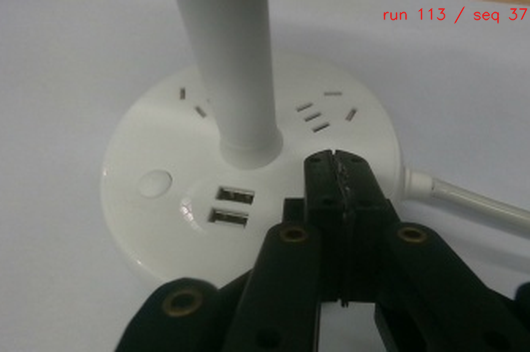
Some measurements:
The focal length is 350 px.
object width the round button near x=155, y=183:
1.2 centimeters.
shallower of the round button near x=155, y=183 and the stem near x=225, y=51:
The stem.
